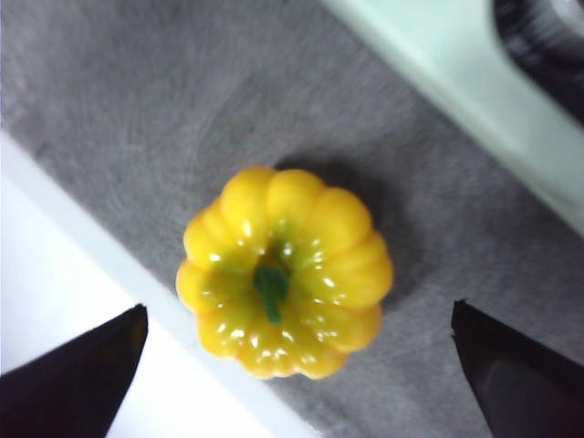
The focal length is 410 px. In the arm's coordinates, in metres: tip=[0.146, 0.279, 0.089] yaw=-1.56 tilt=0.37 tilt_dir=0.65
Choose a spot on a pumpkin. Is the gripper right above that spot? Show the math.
Pumpkin: at (284, 271)
Spot straight below the gripper: (314, 298)
Error right in the picture ≈ -0.011 m
Error up in the picture ≈ 0.009 m
Picture right, in the arm's axes = (cos(yaw), sin(yaw)) = (cos(-1.56), sin(-1.56)) = (0.011, -1.000)
Picture up, in the arm's axes = (-sin(yaw), cos(yaw)) = (1.000, 0.011)
Move = error right · picture right + error up · picture up = -0.011 · (0.011, -1.000) + 0.009 · (1.000, 0.011) = (0.009, 0.011) m
Target = tip + move = (0.146, 0.279) + (0.009, 0.011) = (0.155, 0.290) m
Distance to move = √(0.009² + 0.011²) = 0.014 m
Lined up (within 0.02 m)? 0.014 < 0.02, so yes
